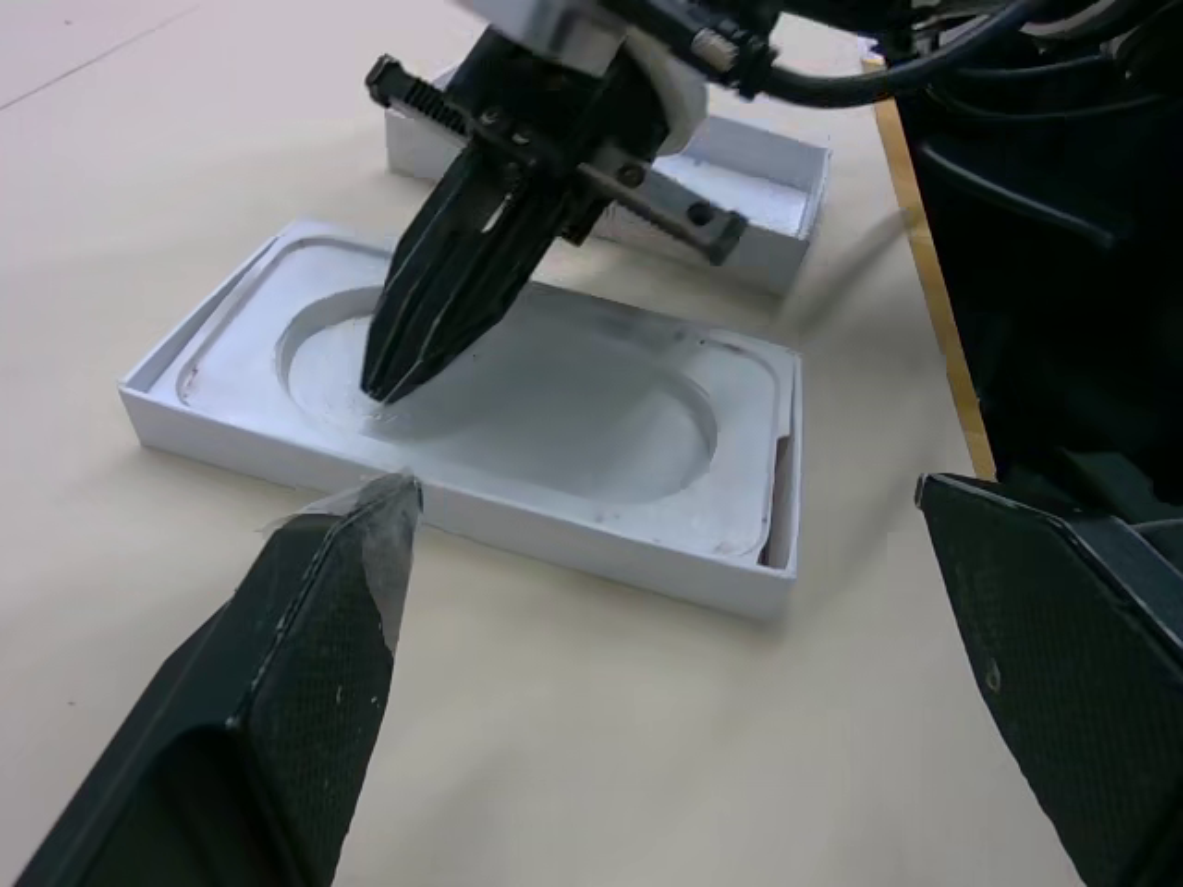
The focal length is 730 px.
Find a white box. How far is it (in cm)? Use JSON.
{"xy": [464, 527], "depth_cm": 17.3}
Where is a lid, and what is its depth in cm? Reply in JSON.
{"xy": [749, 185], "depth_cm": 34.2}
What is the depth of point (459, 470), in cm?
17.1
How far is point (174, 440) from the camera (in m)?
0.18
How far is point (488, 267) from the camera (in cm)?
18.7
